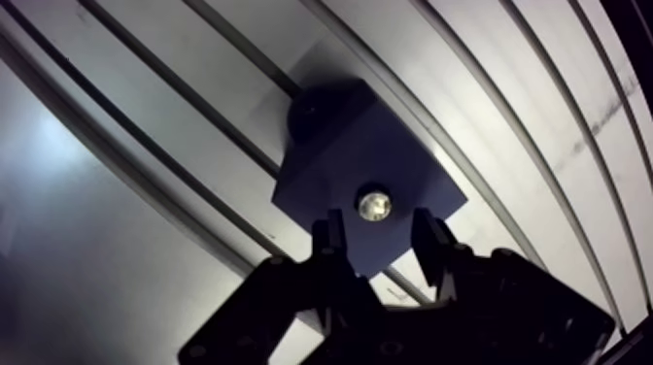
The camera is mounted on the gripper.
1. Estimate the camera's range to the bolt at [374, 206].
Around 18.4 cm
2. Is the camera closer to the dark blue block at [330, 155] than to point [178, 223]? (yes/no)
Yes
3. Which is the far one, point [454, 97] or point [271, 233]?
Point [271, 233]
4. Distance of point [440, 307] from the lens?
Around 10.6 cm
